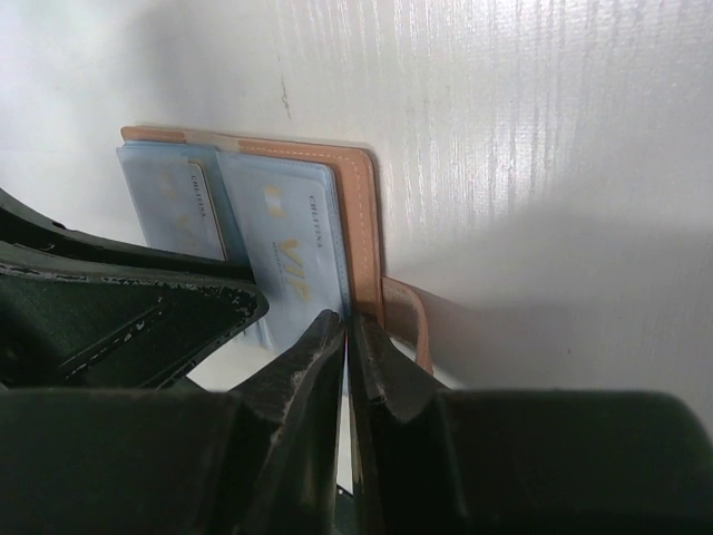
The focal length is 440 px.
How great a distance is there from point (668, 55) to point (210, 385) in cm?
29.9

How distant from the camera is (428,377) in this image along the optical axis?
8.5cm

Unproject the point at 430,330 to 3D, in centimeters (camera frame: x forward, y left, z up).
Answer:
(13.8, -2.4, -2.1)

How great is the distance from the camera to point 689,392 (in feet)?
0.305

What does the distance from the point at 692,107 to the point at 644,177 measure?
0.54 inches

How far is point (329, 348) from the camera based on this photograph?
10.4 centimetres

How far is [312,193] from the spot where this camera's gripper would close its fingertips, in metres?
0.044

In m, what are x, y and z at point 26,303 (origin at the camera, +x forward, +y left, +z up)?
(0.136, 0.103, -0.012)

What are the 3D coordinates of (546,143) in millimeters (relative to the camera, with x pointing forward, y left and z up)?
(93, -41, 26)

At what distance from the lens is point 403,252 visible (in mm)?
132

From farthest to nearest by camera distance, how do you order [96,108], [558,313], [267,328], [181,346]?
[96,108] > [267,328] > [181,346] > [558,313]

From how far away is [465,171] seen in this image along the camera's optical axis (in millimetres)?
108

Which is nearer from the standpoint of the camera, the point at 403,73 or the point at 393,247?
the point at 403,73

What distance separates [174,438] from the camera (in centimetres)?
3.1

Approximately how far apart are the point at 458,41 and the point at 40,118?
34.2 centimetres

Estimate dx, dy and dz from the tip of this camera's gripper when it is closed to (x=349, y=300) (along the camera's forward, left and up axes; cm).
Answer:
(0.3, -0.1, 0.6)

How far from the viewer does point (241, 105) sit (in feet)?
0.513

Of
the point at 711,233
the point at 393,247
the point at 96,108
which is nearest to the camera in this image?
the point at 711,233

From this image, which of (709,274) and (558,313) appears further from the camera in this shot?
(558,313)

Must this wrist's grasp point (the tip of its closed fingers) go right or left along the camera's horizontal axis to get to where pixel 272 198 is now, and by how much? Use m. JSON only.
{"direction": "left", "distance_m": 0.026}

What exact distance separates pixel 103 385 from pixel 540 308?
144mm

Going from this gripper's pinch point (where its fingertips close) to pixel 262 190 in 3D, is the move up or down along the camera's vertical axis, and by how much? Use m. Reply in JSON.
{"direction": "up", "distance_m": 0.045}

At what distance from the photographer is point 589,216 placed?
0.304ft

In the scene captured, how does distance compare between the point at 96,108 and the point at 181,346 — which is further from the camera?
the point at 96,108

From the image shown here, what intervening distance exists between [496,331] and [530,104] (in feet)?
0.197

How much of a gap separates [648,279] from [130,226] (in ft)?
0.924

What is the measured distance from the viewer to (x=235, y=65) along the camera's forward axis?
0.492 feet
